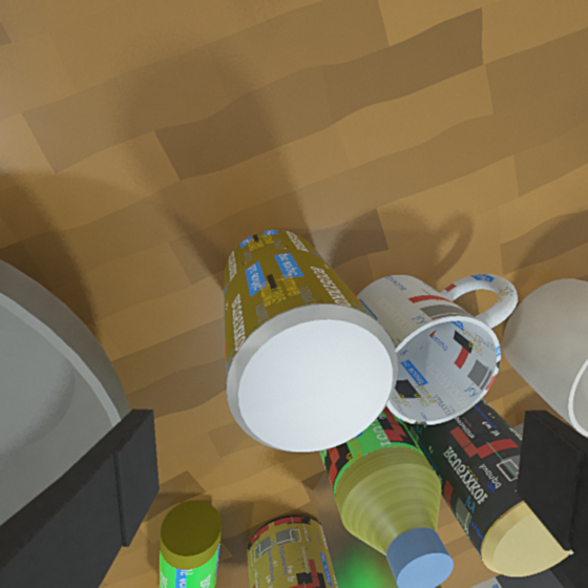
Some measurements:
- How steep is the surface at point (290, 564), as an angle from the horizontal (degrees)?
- Around 90°.
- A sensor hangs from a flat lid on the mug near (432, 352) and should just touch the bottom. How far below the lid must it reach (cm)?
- Around 6 centimeters.
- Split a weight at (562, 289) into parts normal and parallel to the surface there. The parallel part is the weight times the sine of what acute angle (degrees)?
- Around 82°.
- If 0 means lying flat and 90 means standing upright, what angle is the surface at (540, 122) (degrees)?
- Around 0°.
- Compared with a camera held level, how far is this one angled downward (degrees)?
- Around 65°.
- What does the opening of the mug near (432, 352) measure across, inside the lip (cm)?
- Around 7 centimeters.
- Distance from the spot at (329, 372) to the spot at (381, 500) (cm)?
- Around 11 centimeters.
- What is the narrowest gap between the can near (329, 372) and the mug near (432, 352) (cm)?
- Around 3 centimeters.
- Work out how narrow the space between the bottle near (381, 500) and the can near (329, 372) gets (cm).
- Around 6 centimeters.
